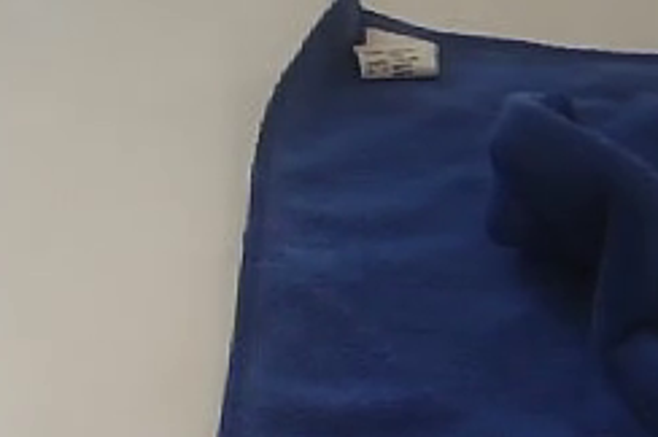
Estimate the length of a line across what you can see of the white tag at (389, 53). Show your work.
True span ≈ 2.6 cm
Edge pixels: (357, 53), (438, 53)
Span in the image = 438 − 357 = 81 px
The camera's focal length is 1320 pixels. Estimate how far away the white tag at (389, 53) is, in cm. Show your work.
Distance = focal length × true span / span in the image = 1320 × 2.6 / 81 = 42.4 cm
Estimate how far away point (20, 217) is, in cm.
36.2
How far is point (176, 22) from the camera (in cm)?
44.4
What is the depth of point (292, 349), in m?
0.324
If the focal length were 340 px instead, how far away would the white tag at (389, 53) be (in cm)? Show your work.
Distance = focal length × true span / span in the image = 340 × 2.6 / 81 = 10.9 cm
